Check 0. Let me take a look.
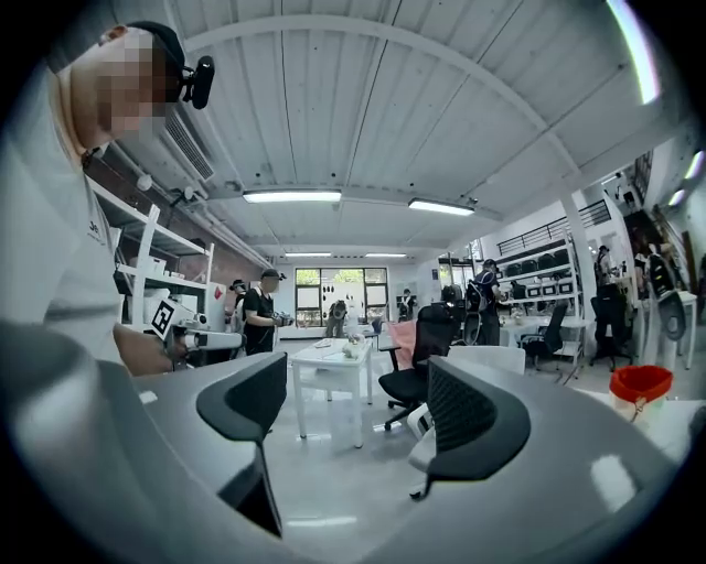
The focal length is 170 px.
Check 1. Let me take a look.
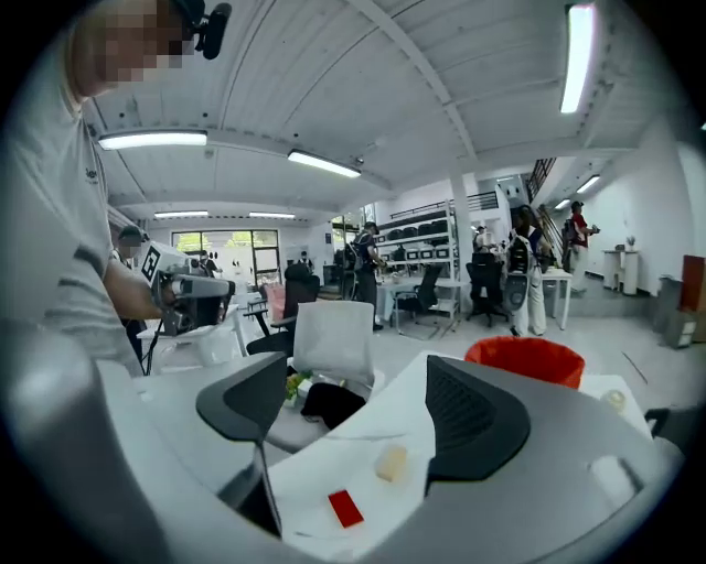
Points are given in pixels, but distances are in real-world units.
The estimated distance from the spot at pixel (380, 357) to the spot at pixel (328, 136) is 2.94 m.
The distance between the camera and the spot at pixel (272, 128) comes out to 1.54 m.
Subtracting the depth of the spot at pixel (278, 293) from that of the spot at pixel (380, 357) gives -0.64 m.
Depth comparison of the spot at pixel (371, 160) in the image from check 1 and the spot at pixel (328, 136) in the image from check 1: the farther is the spot at pixel (371, 160) in the image from check 1.
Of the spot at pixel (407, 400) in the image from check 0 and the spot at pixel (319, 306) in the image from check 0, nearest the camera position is the spot at pixel (407, 400) in the image from check 0.
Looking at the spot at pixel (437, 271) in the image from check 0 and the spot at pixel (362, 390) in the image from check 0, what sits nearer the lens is the spot at pixel (362, 390) in the image from check 0.
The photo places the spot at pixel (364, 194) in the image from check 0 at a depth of 2.29 m.
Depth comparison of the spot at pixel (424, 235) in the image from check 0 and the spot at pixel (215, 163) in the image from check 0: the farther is the spot at pixel (424, 235) in the image from check 0.
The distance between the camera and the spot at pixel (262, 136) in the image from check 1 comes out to 1.63 m.
